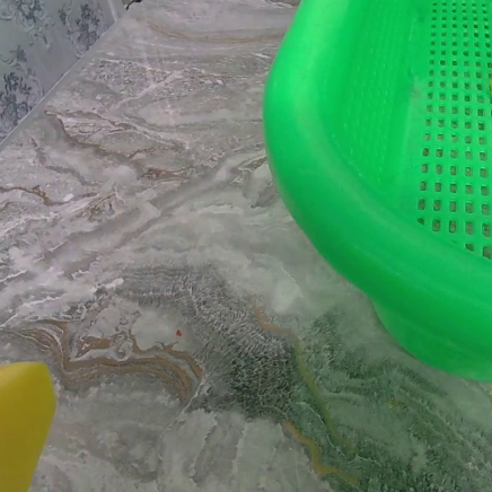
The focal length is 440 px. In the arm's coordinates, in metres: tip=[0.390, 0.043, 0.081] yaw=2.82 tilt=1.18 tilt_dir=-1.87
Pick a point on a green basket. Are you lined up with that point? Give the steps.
Green basket: pixel (350, 211)
Where the gripper would land if lowered straight down: (282, 464)
Error right in the picture ≈ 0.016 m
Error up in the picture ≈ 0.017 m
Picture right, in the arm's axes = (cos(yaw), sin(yaw)) = (cos(2.82), sin(2.82)) = (-0.949, 0.316)
Picture up, in the arm's axes = (-sin(yaw), cos(yaw)) = (-0.316, -0.949)
Move = error right × picture right + error up × picture up = 0.016 × (-0.949, 0.316) + 0.017 × (-0.316, -0.949) = (-0.021, -0.011) m
Target = tip + move = (0.390, 0.043) + (-0.021, -0.011) = (0.369, 0.032) m
Distance to move = √((-0.021)² + (-0.011)²) = 0.024 m
Lined up (within 0.02 m)? 0.024 ≥ 0.02, so no
